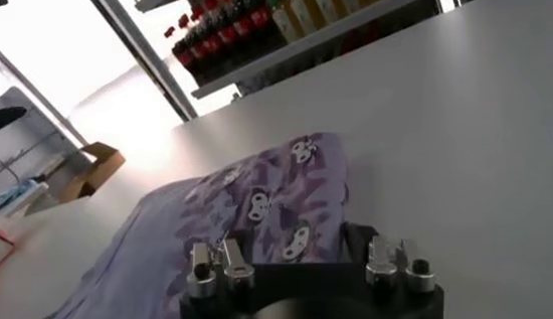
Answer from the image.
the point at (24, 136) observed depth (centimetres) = 277
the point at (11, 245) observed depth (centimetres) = 69
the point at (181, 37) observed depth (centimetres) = 124
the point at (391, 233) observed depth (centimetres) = 23
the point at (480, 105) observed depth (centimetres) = 27
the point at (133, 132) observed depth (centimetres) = 258
